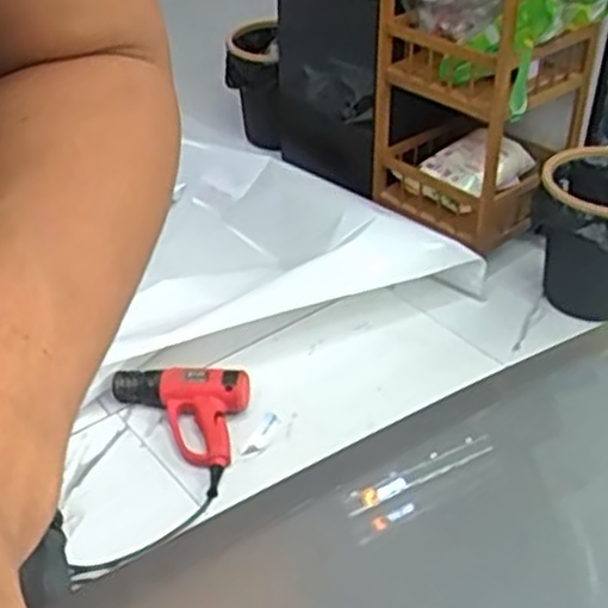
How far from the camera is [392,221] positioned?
6.129 feet

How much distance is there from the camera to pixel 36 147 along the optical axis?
0.288 m

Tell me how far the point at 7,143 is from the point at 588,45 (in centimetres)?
153.1

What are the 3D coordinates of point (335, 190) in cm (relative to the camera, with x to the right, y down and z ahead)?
(7.1, -25.5, 195.4)

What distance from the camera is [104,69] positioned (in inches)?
12.61

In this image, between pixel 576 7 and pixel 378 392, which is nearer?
pixel 576 7

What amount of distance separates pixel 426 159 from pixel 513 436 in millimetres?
685

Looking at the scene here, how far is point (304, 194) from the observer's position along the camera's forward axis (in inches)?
79.13

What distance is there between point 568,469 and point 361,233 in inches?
24.86

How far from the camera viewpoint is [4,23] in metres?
0.305

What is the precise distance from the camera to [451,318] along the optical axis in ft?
5.841

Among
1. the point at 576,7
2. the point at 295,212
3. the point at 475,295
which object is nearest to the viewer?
the point at 576,7

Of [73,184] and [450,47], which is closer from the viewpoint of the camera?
[73,184]

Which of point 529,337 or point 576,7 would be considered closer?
point 576,7

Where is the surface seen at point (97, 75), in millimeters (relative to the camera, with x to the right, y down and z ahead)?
(-76, -84, 318)

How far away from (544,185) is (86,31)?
1.504 metres

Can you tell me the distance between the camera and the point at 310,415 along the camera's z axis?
158.3cm

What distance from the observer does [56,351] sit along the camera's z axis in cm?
22.6

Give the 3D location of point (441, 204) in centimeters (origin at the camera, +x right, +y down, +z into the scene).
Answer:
(29.1, -21.1, 185.4)

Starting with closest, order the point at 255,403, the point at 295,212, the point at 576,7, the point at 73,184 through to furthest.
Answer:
the point at 73,184, the point at 576,7, the point at 255,403, the point at 295,212

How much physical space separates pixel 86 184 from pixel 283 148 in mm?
1942

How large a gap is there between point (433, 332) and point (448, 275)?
0.148 metres

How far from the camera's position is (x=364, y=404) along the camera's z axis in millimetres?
1643
